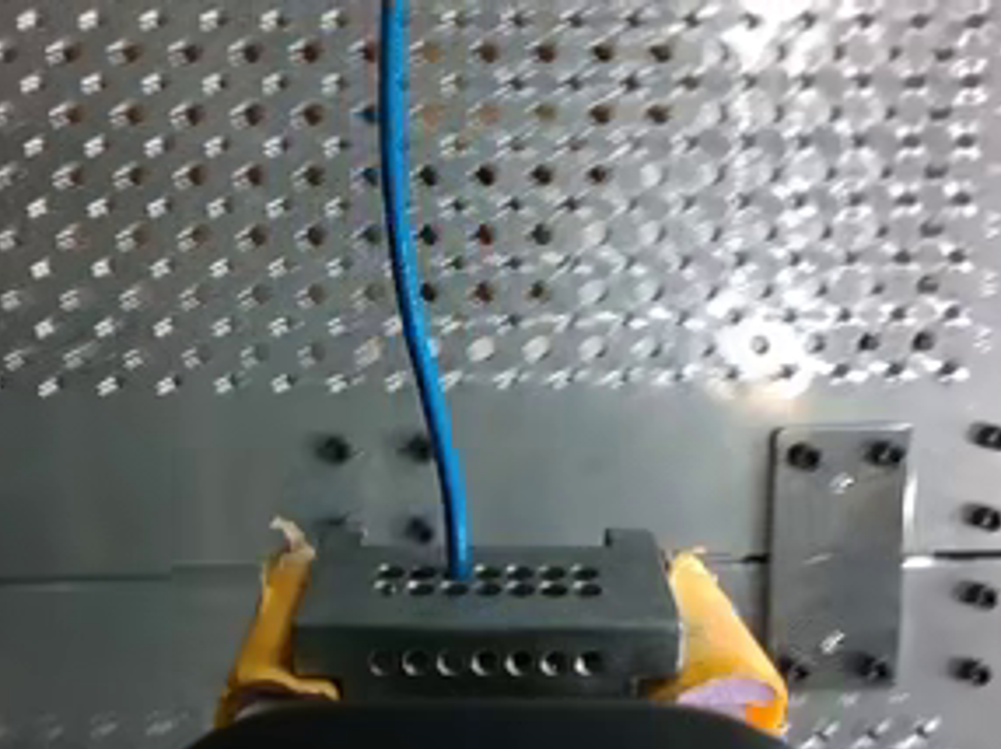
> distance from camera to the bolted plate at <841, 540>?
About 39.0 cm.
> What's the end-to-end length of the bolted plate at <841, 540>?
About 10.0 cm.
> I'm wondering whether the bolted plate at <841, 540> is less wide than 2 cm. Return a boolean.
False
